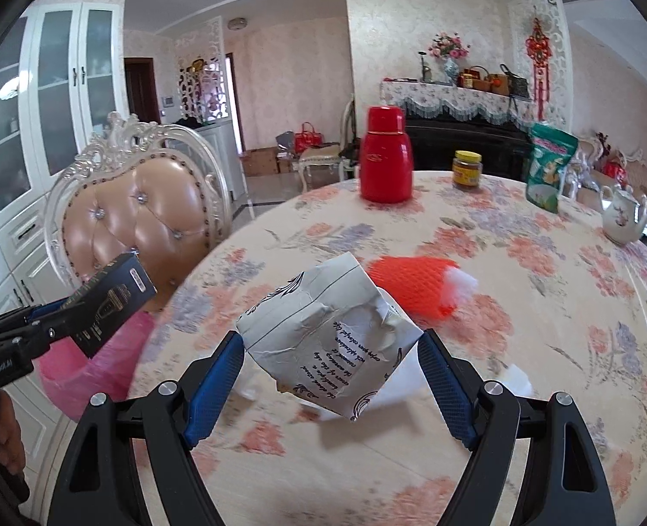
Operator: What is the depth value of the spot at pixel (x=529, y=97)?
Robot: 160.6cm
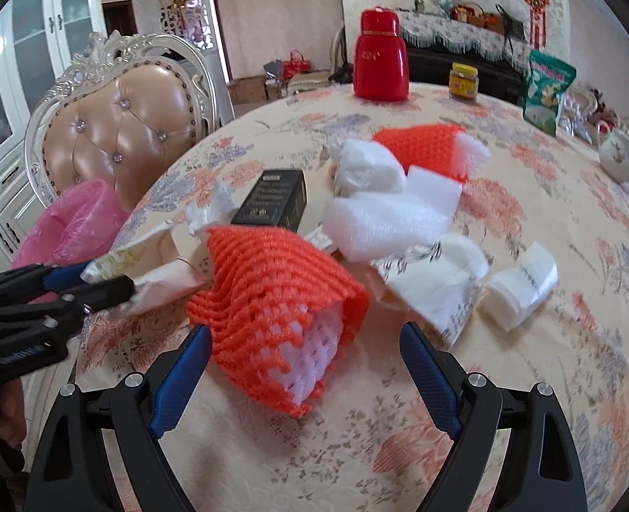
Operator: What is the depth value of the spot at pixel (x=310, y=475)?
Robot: 10.5cm
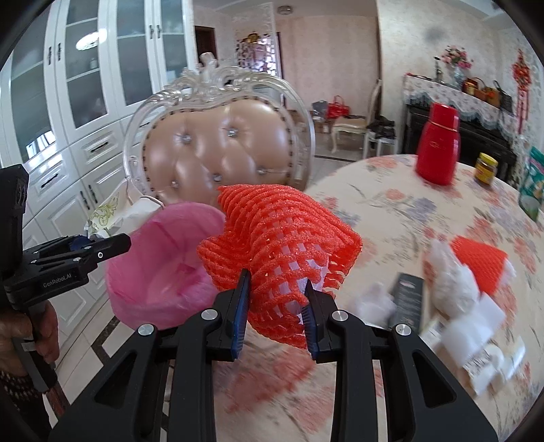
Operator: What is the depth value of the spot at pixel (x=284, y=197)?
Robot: 12.7cm
